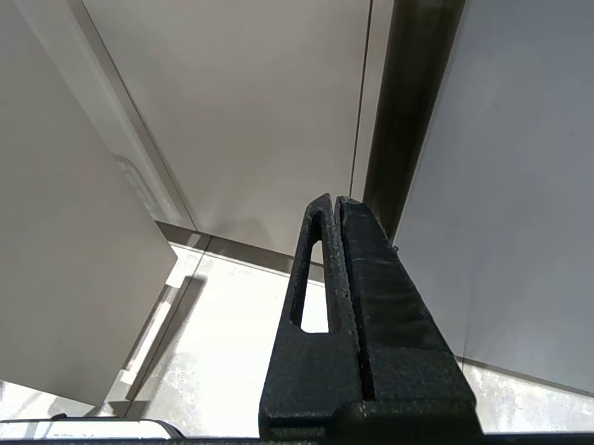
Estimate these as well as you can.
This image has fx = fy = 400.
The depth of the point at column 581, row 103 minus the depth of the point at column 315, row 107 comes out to -18.5 cm.
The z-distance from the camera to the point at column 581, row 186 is 32.4 cm.
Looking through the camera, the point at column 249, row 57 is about 42.4 cm away.
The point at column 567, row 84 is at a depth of 25.9 cm.
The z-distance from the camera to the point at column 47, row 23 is 48.1 cm.
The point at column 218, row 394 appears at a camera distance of 80.9 cm.
